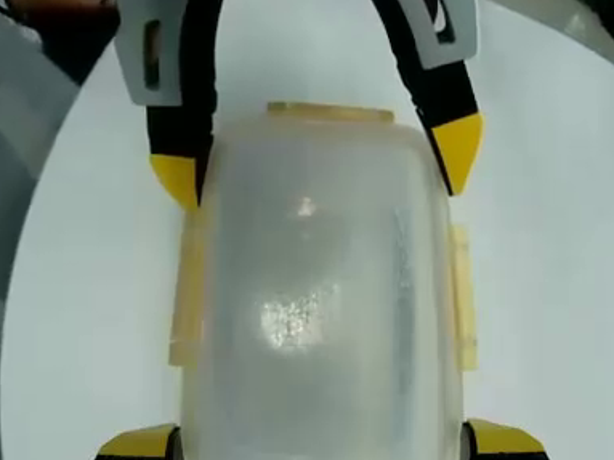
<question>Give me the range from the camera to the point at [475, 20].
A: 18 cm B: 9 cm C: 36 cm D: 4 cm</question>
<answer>B</answer>
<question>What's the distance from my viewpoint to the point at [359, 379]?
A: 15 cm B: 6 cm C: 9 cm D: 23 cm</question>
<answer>A</answer>
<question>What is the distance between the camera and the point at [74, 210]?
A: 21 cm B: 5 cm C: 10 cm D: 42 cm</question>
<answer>A</answer>
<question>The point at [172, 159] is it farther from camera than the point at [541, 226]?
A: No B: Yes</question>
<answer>A</answer>
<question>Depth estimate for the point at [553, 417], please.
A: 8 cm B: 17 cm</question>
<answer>B</answer>
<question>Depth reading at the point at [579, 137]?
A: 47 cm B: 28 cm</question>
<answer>B</answer>
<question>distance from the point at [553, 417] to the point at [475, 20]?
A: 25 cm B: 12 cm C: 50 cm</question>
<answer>A</answer>
